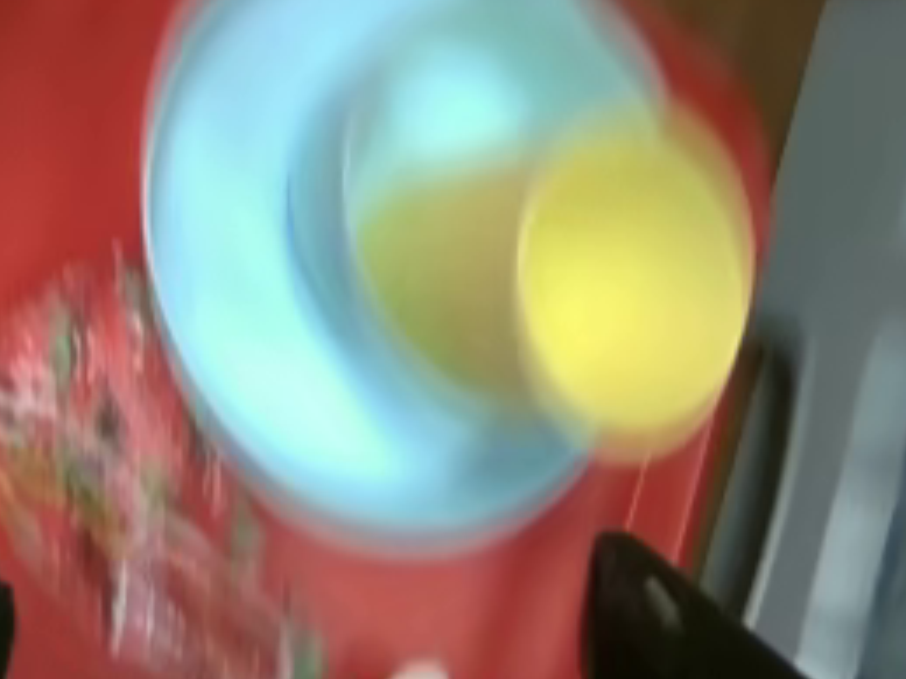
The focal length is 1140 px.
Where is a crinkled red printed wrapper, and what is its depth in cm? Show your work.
Position in the image: (57, 404)
Edge pixels: (40, 574), (235, 479)
Size in the image = √((235 - 40)² + (574 - 479)²) = 217 px
Real size ≈ 5.5 cm
Depth = focal length · real size / size in the image = 1140 · 5.5 / 217 = 28.9 cm
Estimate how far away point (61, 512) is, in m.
0.278
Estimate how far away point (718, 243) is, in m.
0.275
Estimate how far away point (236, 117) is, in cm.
30.6
